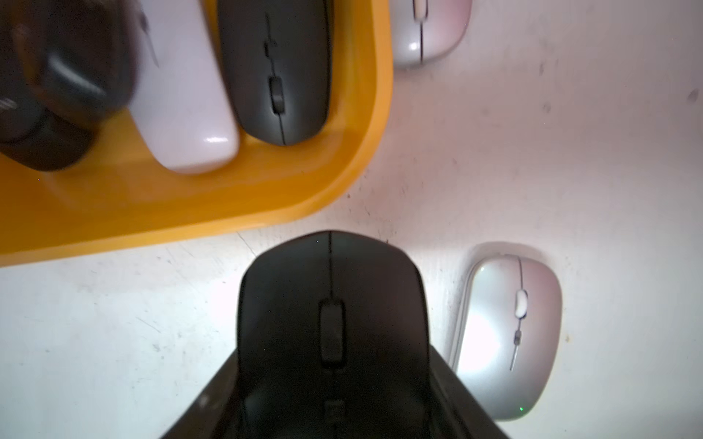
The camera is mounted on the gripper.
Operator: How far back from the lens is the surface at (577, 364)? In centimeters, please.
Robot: 17.3 centimeters.
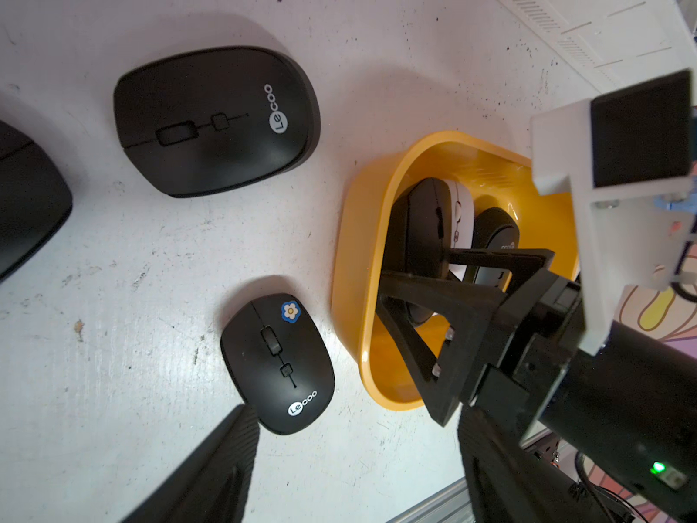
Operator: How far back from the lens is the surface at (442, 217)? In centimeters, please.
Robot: 21.5 centimeters.
